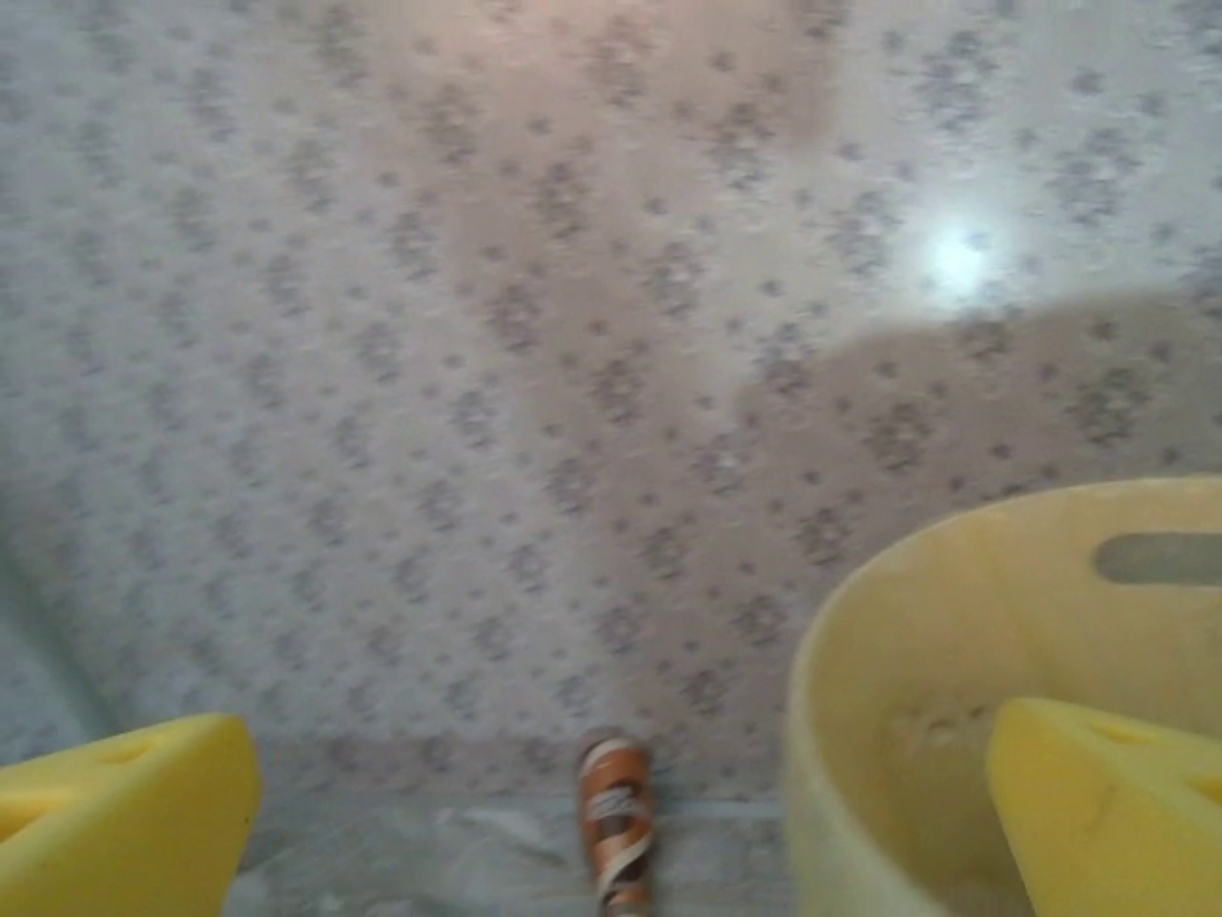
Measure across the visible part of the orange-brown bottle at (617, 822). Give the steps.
Actual span: about 5.7 cm
Opposite edges: (580, 825), (654, 821)
Span in pixels = sqrt((654 - 580)^2 + (825 - 821)^2) = 74 px
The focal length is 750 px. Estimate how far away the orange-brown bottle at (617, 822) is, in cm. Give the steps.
Distance = focal length * actual span / span in pixels = 750 * 5.7 / 74 = 57.8 cm
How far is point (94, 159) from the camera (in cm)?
56.1
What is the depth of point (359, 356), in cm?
56.4
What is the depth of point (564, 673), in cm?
63.4
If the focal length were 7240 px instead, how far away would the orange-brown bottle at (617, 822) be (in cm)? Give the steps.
Distance = focal length * actual span / span in pixels = 7240 * 5.7 / 74 = 557.7 cm
